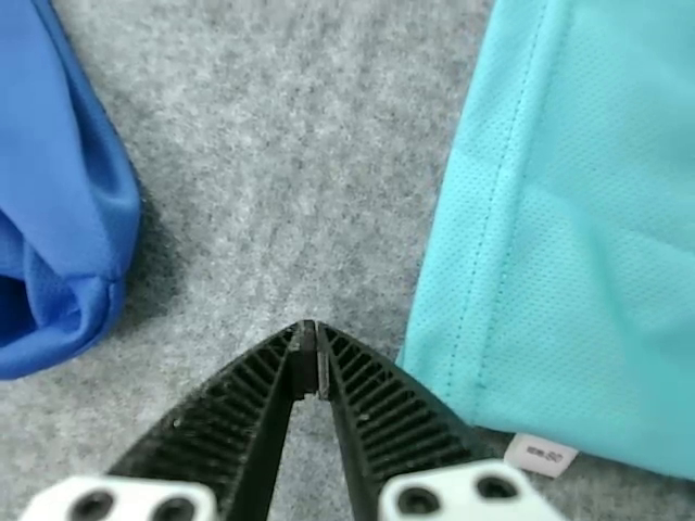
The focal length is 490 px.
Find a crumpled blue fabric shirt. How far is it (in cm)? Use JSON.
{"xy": [53, 217], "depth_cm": 11.5}
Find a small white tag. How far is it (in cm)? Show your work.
Location: (541, 452)
Endpoints: (509, 446), (568, 465)
Size in pixels = √((568 - 509)² + (465 - 446)²) = 62 px
True size ≈ 1.6 cm
Depth = focal length × true size / size in pixels = 490 × 1.6 / 62 = 12.6 cm
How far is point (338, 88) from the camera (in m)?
0.13
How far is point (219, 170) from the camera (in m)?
0.14
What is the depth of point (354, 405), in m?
0.10
